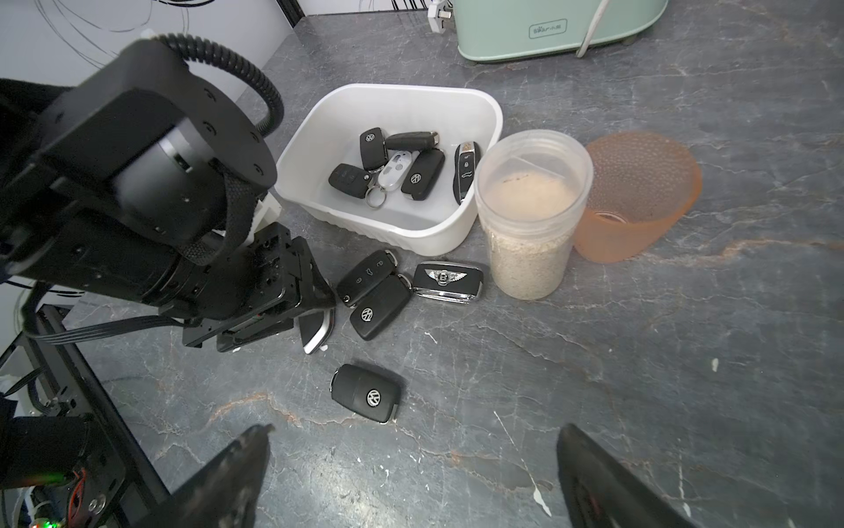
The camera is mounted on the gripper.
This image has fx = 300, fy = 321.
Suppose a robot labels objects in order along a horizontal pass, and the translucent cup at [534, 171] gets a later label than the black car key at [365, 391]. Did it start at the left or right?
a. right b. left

b

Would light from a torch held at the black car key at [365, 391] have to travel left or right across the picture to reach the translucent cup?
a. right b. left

a

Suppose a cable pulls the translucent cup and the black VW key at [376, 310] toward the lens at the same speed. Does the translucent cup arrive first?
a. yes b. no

a

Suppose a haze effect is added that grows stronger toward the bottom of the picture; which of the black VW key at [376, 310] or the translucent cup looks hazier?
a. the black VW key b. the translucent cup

a

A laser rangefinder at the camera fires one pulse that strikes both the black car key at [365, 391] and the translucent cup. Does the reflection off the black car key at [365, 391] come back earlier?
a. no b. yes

a

